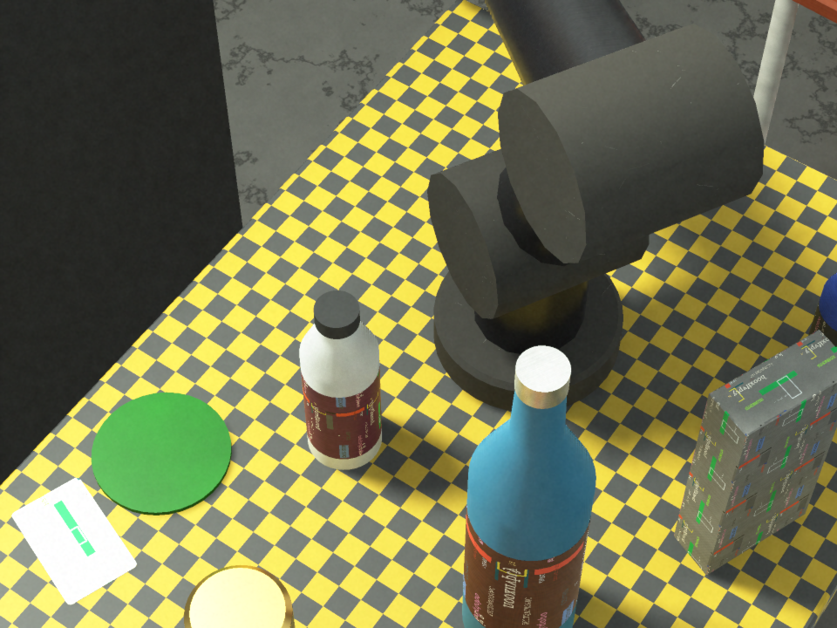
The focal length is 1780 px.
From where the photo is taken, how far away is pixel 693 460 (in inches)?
45.51

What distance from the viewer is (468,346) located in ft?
4.240

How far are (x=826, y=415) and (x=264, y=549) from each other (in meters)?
0.394

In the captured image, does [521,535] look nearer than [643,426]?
Yes

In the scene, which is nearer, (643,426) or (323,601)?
(323,601)

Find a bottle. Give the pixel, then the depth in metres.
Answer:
(528,507), 1.026 metres

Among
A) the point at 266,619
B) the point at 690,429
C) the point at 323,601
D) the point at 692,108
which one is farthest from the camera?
the point at 690,429

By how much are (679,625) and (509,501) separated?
238 millimetres

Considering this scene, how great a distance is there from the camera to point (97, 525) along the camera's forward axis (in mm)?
1247

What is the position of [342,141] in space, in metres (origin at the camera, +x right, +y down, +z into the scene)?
(-0.062, -0.140, 1.451)

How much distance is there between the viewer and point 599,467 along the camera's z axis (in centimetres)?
127.4

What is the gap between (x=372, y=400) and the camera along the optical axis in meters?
1.219

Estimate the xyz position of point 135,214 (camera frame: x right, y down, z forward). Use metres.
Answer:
(-0.298, -0.105, 1.873)

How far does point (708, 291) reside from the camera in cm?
136.4

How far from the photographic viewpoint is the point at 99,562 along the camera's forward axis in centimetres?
123.0

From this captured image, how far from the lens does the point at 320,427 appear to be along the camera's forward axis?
1.235 metres

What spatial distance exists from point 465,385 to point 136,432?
241 millimetres

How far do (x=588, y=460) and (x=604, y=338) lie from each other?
10.14 inches
